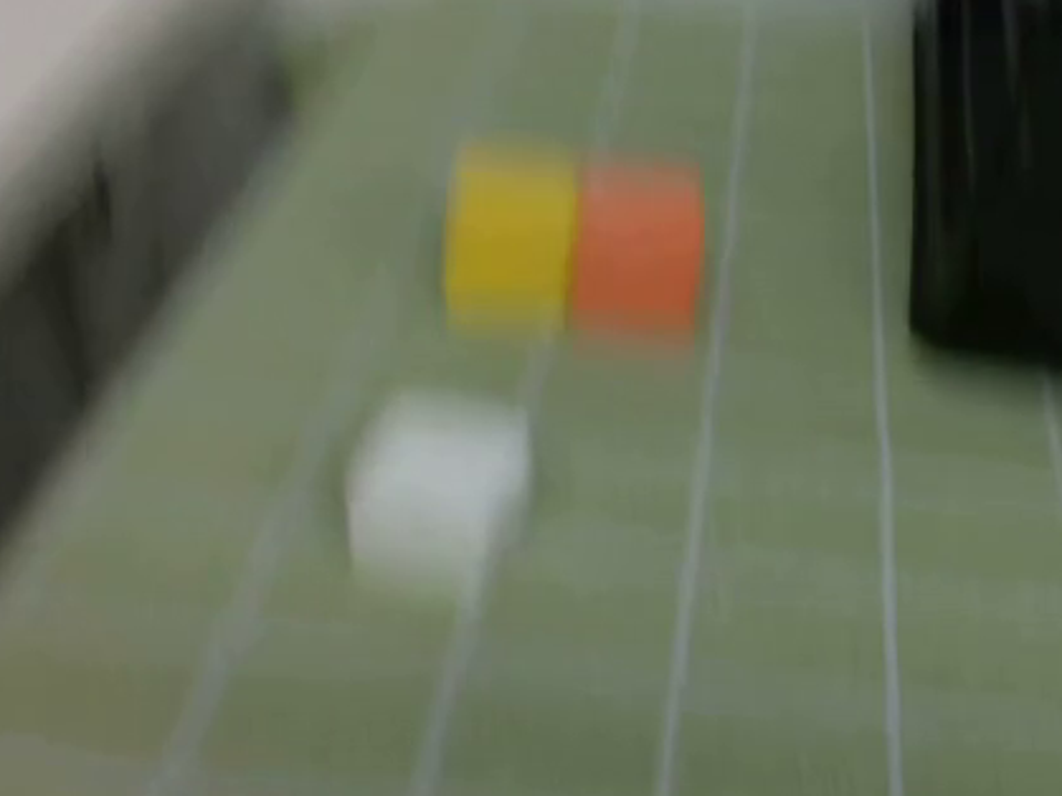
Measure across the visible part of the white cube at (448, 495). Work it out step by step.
Actual size ≈ 4.0 cm
Endpoints: (346, 472), (516, 511)
Size in pixels = √((516 - 346)² + (511 - 472)²) = 174 px
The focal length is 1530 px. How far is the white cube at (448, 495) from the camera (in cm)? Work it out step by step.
Distance = focal length · actual size / size in pixels = 1530 · 4.0 / 174 = 35.2 cm
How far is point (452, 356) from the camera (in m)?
0.430
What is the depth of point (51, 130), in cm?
51.7
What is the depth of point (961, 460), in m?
0.417
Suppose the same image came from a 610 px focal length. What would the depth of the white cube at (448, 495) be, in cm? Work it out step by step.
Distance = focal length · actual size / size in pixels = 610 · 4.0 / 174 = 14.0 cm
